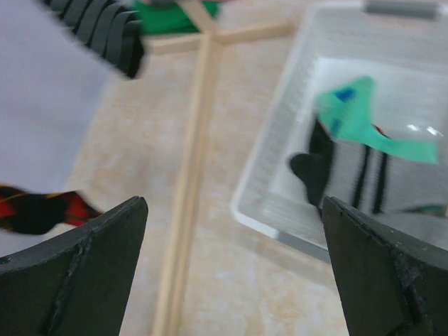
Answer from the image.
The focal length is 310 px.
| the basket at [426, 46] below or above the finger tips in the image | Above |
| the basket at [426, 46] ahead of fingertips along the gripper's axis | 27.0 centimetres |
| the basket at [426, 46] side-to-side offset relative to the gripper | Right: 23.5 centimetres |
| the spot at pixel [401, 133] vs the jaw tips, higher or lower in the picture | Higher |
